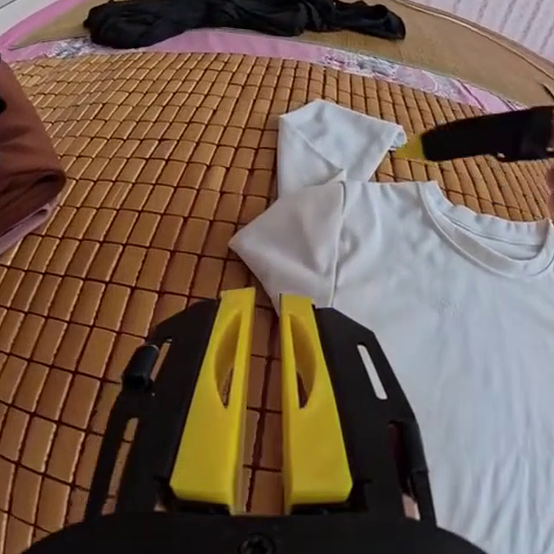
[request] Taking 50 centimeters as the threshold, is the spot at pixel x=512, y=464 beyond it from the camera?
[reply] no
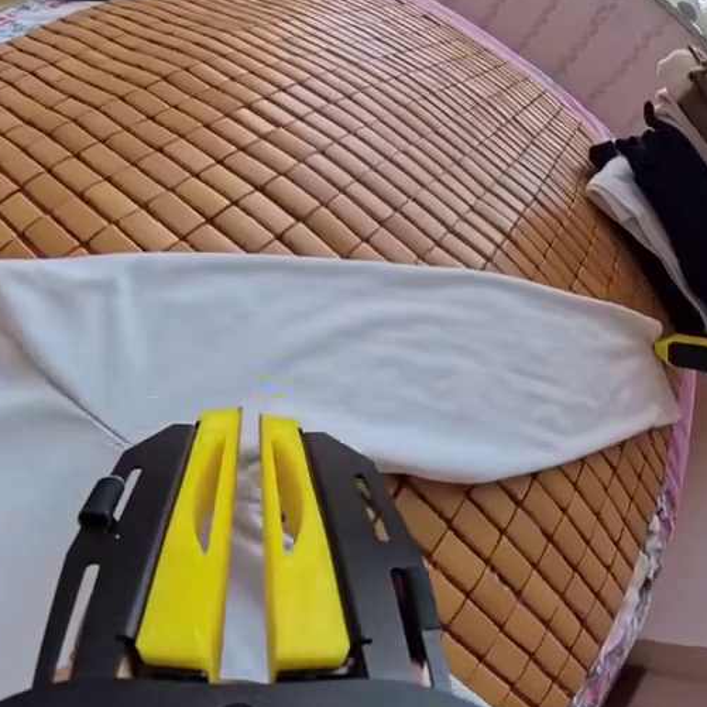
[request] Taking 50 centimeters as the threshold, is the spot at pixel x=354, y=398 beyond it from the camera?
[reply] no
